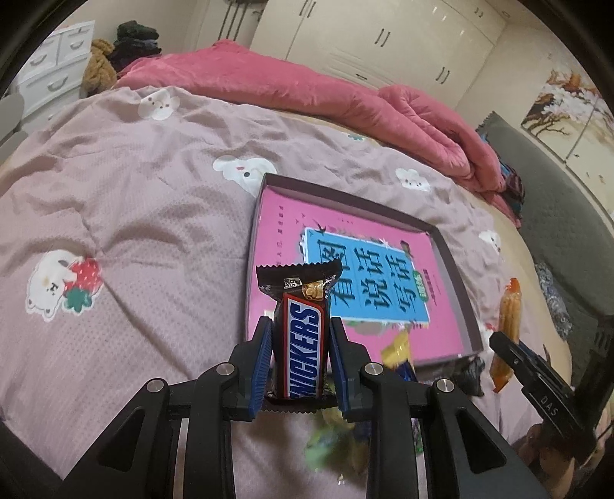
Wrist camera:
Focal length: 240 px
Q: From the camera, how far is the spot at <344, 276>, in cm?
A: 26.2cm
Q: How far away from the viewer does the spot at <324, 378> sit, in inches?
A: 4.0in
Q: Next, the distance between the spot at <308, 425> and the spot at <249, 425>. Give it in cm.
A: 4.8cm
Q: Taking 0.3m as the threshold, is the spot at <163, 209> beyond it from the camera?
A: no
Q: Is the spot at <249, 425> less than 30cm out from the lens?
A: yes
